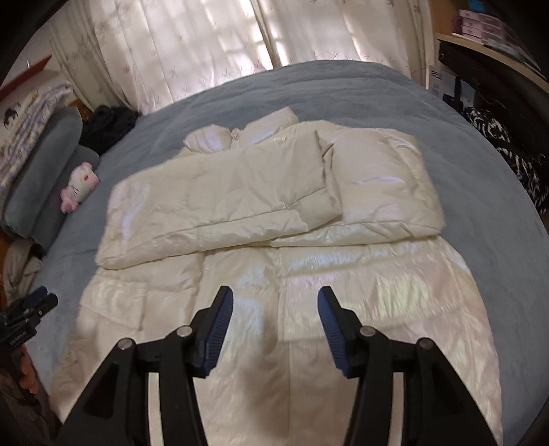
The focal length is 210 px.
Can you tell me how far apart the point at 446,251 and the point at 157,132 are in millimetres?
868

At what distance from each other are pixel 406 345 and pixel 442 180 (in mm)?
274

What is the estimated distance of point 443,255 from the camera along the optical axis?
15.0 cm

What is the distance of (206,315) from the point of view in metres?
0.09

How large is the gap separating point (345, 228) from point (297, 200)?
0.05 m

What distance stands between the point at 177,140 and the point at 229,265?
481mm

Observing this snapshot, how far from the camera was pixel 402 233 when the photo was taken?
6.51 inches

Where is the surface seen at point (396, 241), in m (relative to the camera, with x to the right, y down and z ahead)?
(0.112, 0.005, 0.172)

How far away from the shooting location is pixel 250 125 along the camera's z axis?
1.137ft

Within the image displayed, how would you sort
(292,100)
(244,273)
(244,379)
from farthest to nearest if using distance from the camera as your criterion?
(292,100) → (244,273) → (244,379)

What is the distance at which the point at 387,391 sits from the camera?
0.141ft

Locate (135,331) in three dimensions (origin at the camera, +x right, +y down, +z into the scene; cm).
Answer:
(-16.4, 11.2, 19.0)

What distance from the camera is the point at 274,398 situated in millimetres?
129

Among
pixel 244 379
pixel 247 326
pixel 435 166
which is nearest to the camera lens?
pixel 244 379

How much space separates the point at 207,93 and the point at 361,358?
108.7 centimetres

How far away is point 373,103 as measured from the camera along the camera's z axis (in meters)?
0.39

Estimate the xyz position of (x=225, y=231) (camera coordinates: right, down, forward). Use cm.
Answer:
(-5.2, -0.5, 21.6)

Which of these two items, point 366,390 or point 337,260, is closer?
point 366,390

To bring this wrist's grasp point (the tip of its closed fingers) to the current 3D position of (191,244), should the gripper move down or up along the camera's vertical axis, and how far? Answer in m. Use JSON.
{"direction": "up", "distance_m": 0.027}

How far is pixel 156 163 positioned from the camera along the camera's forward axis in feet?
1.56

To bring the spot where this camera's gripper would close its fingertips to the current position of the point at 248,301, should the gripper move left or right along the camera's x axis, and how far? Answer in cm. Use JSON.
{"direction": "left", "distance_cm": 2.5}

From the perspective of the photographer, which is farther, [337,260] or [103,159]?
[103,159]

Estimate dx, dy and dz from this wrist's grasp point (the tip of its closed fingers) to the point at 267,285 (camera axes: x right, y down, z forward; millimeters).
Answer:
(-9, 9, 61)

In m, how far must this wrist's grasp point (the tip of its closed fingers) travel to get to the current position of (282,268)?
0.07

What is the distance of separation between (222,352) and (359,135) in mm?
288

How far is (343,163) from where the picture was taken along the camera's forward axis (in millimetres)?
219

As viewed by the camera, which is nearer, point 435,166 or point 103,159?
point 435,166
